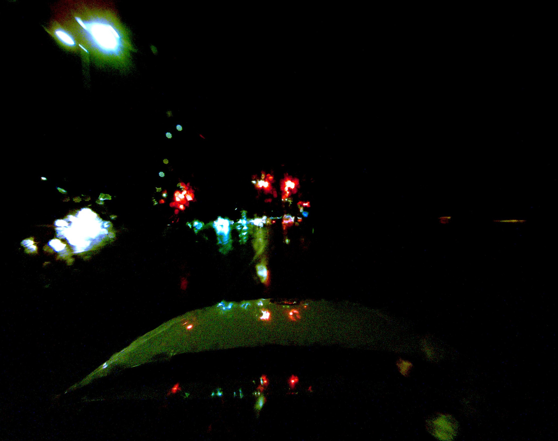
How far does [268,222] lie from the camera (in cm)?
4028

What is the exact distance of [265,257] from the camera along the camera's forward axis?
812 centimetres

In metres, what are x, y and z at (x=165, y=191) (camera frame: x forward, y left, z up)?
(44.77, 25.09, 5.97)

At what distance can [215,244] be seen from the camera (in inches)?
499

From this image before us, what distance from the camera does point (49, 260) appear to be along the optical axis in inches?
280

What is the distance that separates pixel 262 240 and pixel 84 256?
8974 millimetres

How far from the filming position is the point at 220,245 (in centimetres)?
1191

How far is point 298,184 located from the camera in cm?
2851

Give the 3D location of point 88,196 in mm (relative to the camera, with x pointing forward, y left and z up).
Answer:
(8785, 8170, 926)

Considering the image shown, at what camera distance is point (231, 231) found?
124 feet

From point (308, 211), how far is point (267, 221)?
44.1 ft

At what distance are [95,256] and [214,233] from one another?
13612 mm

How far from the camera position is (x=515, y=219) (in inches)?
111

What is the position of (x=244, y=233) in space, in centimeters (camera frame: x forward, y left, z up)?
(3821, 700, -248)

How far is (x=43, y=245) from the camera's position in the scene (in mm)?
12644
